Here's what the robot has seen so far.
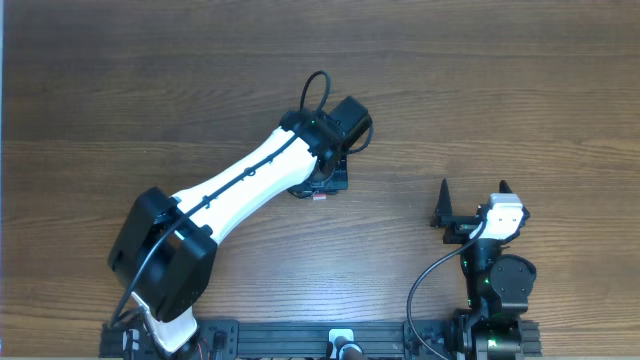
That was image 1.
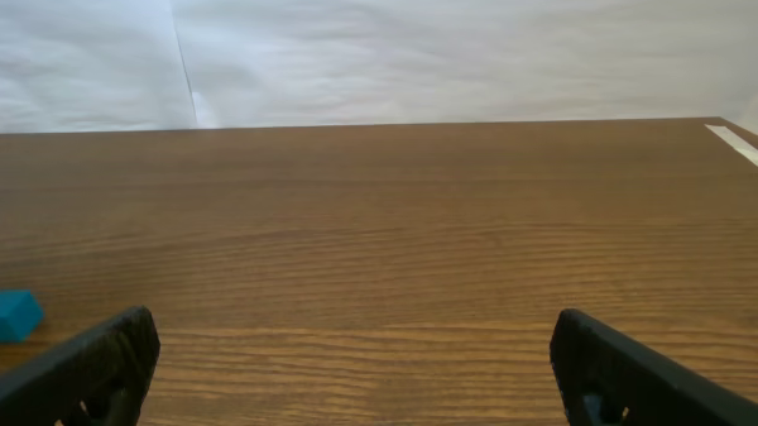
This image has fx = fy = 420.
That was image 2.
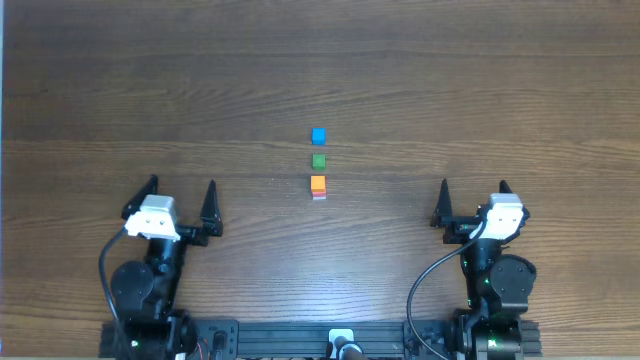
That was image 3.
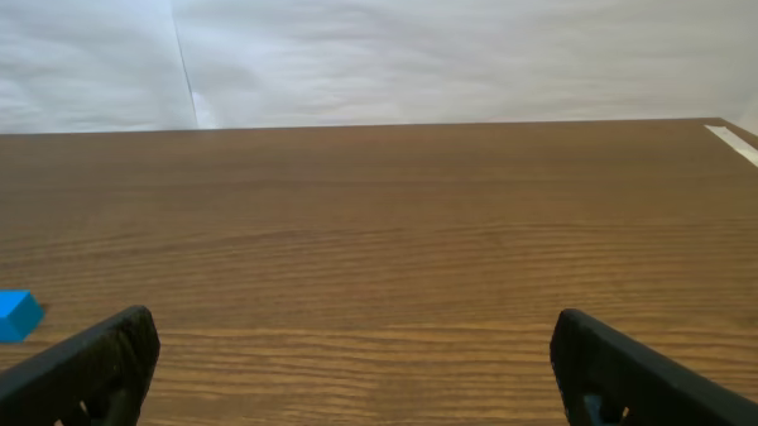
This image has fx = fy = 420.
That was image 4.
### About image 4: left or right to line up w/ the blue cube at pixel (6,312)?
left

